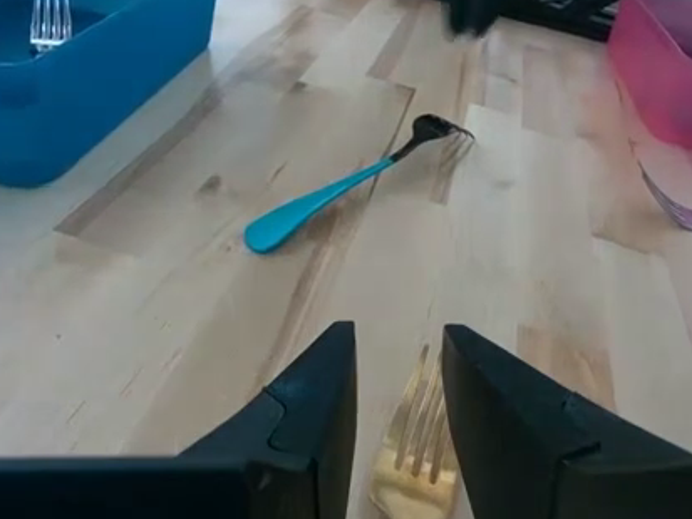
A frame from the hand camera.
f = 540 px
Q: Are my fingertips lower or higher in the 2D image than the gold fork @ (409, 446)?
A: higher
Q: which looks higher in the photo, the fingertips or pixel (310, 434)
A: the fingertips
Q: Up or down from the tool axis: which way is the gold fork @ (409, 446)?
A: down
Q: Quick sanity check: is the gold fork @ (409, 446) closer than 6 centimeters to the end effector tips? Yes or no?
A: no
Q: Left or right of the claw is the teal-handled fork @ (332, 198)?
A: left
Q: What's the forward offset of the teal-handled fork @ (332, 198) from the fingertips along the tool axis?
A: 189 millimeters
